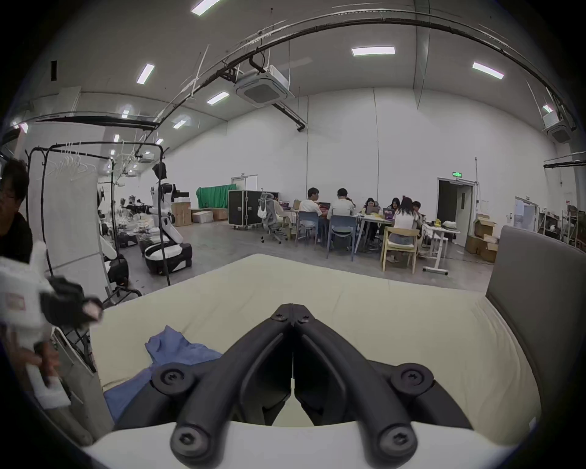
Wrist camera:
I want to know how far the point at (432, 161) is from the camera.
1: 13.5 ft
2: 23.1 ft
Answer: 1
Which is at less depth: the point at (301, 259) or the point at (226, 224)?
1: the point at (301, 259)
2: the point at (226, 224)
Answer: 1
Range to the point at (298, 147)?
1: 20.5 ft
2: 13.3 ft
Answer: 1
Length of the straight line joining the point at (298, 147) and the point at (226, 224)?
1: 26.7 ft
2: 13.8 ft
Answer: 2
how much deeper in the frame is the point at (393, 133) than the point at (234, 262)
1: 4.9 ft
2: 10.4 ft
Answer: 2
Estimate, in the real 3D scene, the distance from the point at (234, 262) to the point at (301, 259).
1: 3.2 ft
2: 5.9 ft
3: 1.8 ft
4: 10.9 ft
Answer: 2
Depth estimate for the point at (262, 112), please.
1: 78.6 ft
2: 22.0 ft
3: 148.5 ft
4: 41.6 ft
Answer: 2
